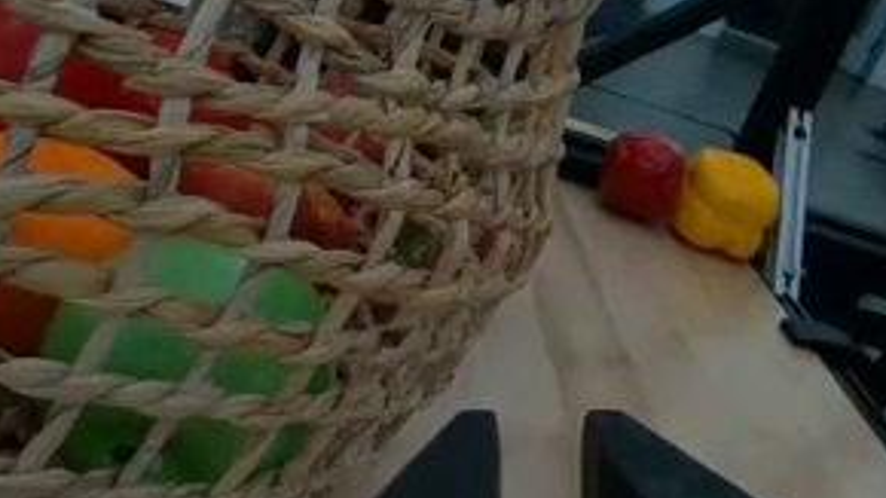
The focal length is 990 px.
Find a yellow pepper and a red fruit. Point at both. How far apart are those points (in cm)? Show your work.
Yellow pepper: pixel (731, 200), depth ≈ 69.3 cm
Red fruit: pixel (643, 175), depth ≈ 69.8 cm
Gap in the image plane ≈ 6.4 cm
Depth gap = 69.8 - 69.3 = 0.5 cm
Straight-line distance = sqrt(gap in the image plane^2 + depth gap^2) = sqrt(6.4^2 + 0.5^2) = 6.4 cm
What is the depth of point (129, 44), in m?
0.186
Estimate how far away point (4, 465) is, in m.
0.207
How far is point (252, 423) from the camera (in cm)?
23.2
